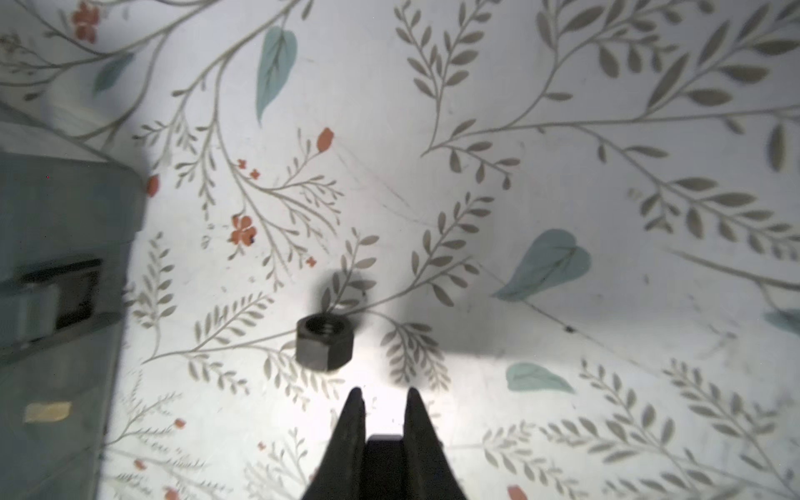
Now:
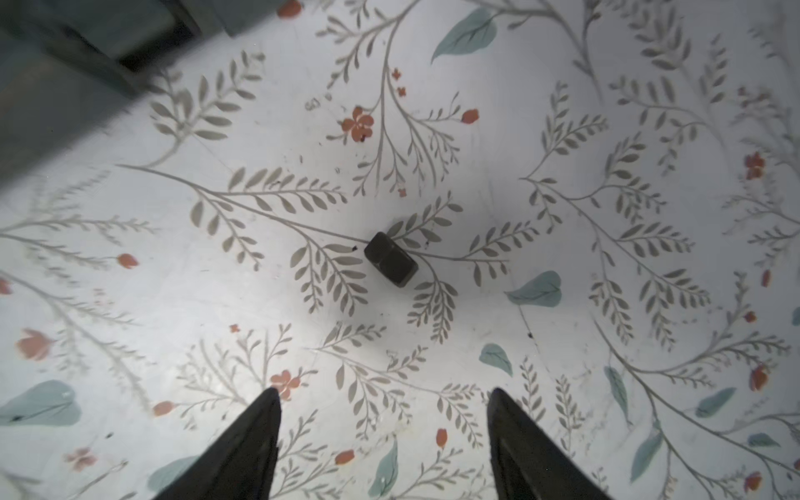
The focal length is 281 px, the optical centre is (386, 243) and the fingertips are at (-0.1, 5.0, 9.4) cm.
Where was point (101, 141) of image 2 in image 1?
[128, 354]
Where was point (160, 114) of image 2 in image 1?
[140, 317]
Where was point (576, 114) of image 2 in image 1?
[446, 17]
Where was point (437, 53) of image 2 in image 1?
[260, 113]
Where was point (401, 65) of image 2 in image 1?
[240, 153]
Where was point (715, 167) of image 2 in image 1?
out of view
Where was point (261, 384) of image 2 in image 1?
[305, 485]
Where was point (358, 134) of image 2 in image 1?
[247, 238]
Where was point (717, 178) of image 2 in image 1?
out of view
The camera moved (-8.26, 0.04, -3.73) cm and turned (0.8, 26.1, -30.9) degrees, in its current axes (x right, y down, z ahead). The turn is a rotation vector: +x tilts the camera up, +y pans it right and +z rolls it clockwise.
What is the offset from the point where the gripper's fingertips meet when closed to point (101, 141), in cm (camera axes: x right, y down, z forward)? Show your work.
In image 1: (128, 354)
Lens distortion: small
Without the rotation = (128, 354) rotated by (-0.8, -26.1, 30.9) degrees = (-404, 109)
Disparity in x = -404 − 101 = -505 px
Pixels from centre = -404 − 386 = -790 px
Depth = (focal length × move right − pixels from centre × move ahead) ÷ disparity = (281 × (-8.26) − (-790) × (-3.73)) ÷ (-505) = (-2321.06 − 2946.7) ÷ (-505) = -5267.76 ÷ (-505) = 10.4 cm
Right of the camera ≈ -10.6 cm
Down from the camera ≈ -3.6 cm
From the fingertips = (right, down, depth) − fingertips = (-10.6, -3.6, 10.4) − (-0.1, 5.0, 9.4) = (-10.5, -8.6, 1.0) cm
Between the fingers? no
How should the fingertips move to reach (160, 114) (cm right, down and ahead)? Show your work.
In image 1: (140, 317)
Lens distortion: small
Without the rotation = (140, 317) rotated by (-0.8, -26.1, 30.9) degrees = (-295, 67)
Disparity in x = -295 − 160 = -455 px
Pixels from centre = -295 − 386 = -681 px
Depth = (focal length × move right − pixels from centre × move ahead) ÷ disparity = (281 × (-8.26) − (-681) × (-3.73)) ÷ (-455) = (-2321.06 − 2540.13) ÷ (-455) = -4861.19 ÷ (-455) = 10.7 cm
Right of the camera ≈ -8.6 cm
Down from the camera ≈ -4.6 cm
From the fingertips = (right, down, depth) − fingertips = (-8.6, -4.6, 10.7) − (-0.1, 5.0, 9.4) = (-8.5, -9.6, 1.3) cm
Between the fingers? no
